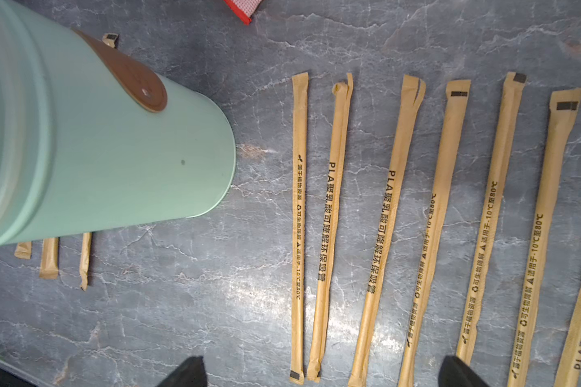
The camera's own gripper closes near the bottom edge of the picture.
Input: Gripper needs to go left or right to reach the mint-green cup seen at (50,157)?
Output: The mint-green cup seen at (50,157) lies to the gripper's left.
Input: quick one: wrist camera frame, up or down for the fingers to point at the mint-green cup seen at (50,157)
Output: To face the mint-green cup seen at (50,157) head-on, the arm should shift in its camera frame up.
